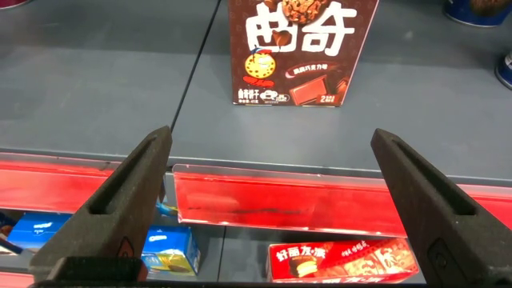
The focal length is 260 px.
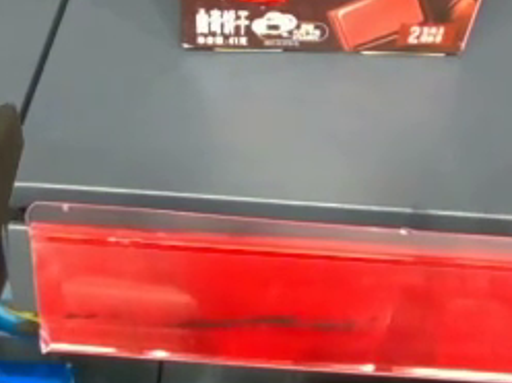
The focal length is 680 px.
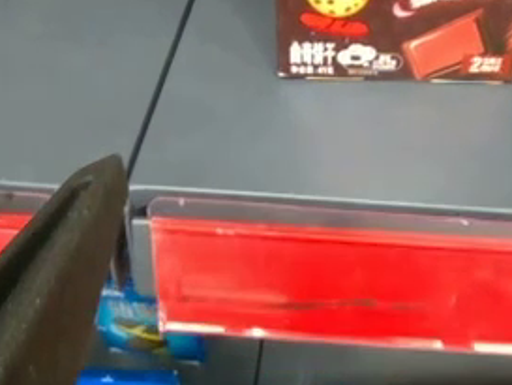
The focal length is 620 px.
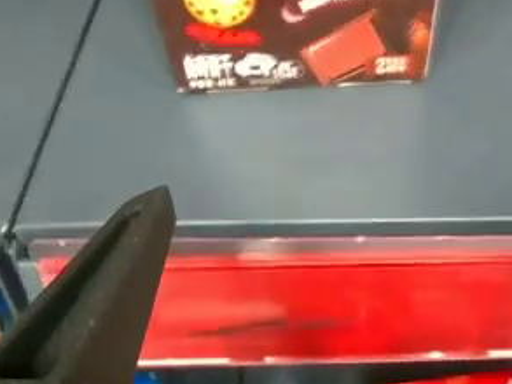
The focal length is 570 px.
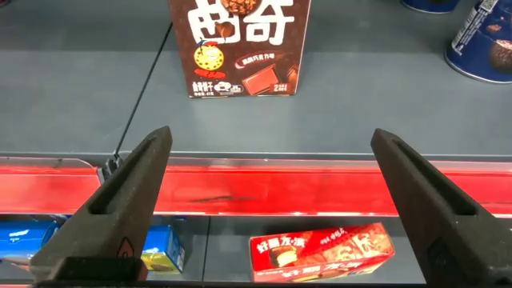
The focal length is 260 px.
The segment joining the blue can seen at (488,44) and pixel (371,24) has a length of 11 centimeters.
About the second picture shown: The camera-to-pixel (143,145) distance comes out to 19 centimeters.
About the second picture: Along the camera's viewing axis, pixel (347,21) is 20 centimeters out.
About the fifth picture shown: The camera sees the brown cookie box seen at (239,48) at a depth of 19 centimeters.
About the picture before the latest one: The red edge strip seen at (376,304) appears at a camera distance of 17 centimeters.
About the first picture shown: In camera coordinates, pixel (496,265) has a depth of 6 centimeters.
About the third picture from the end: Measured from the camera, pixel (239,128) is 22 centimeters away.
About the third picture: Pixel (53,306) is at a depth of 9 centimeters.
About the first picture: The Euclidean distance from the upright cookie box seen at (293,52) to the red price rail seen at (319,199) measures 10 centimeters.
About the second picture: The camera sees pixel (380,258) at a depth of 17 centimeters.
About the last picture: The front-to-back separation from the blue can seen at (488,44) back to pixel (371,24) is 8 centimeters.
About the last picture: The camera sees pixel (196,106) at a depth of 22 centimeters.
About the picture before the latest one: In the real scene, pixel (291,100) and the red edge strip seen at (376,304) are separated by 8 centimeters, point to point.
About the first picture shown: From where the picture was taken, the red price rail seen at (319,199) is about 18 centimeters away.
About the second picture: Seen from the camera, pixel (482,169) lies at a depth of 19 centimeters.
